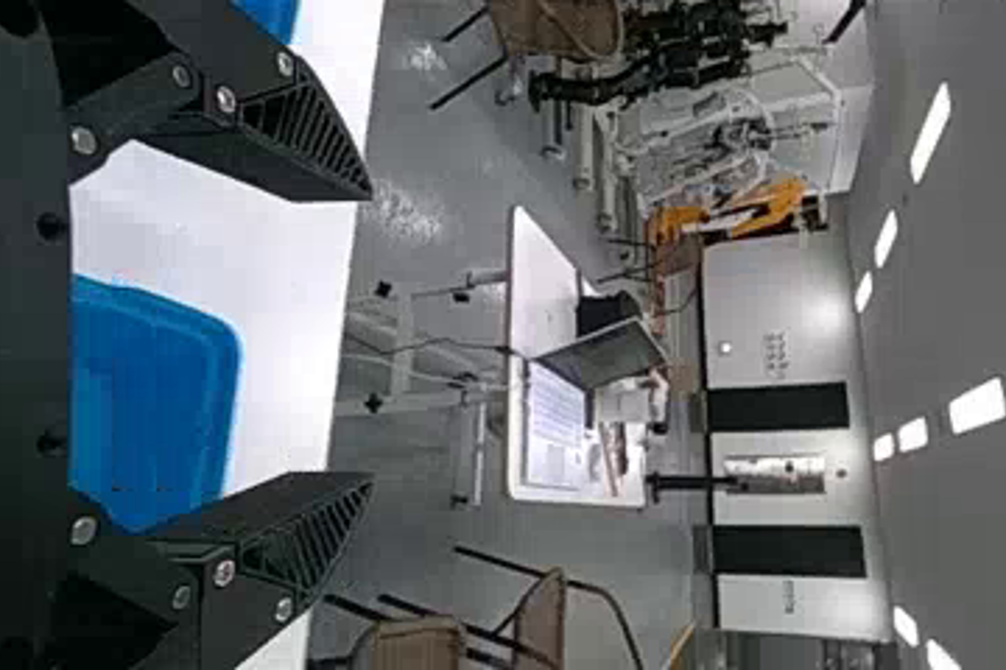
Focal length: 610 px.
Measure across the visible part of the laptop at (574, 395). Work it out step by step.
Real size ≈ 34.8 cm
Endpoints: (524, 474), (623, 322)
Size in the image = √((623 - 524)² + (474 - 322)²) = 181 px
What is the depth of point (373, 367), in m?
1.90
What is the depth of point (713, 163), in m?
5.06
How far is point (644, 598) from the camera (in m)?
5.20
